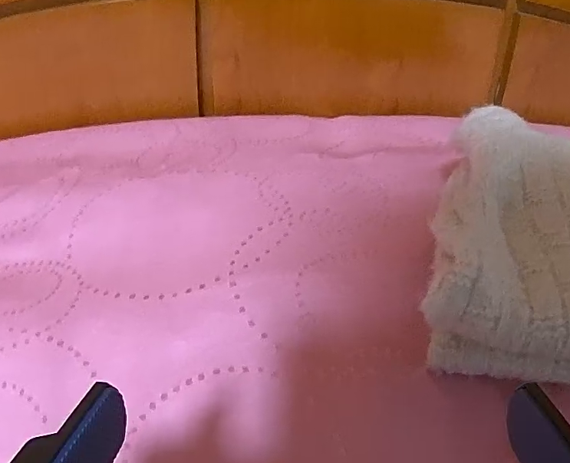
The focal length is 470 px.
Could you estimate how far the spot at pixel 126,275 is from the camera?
approx. 29 centimeters
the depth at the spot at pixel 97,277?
approx. 29 centimeters
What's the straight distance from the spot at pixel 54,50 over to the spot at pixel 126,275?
approx. 37 centimeters
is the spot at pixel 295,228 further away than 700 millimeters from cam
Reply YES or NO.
NO
